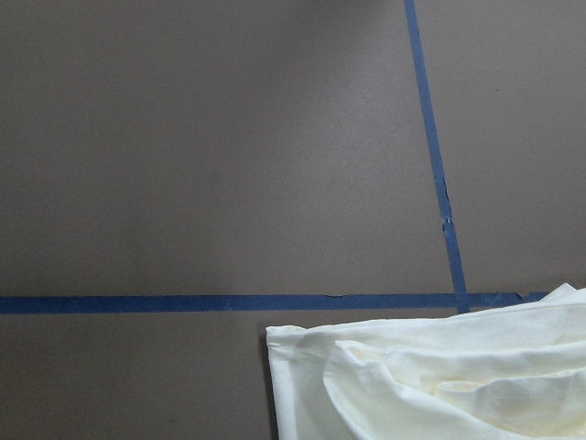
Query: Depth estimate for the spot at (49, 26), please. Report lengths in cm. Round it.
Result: 31 centimeters
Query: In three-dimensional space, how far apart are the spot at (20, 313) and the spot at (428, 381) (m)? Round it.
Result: 0.25 meters
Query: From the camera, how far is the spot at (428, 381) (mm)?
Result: 268 millimeters
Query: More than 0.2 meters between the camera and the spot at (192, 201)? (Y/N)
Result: Y
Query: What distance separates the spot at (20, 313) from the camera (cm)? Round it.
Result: 25 centimeters
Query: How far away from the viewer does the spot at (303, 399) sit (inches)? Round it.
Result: 10 inches
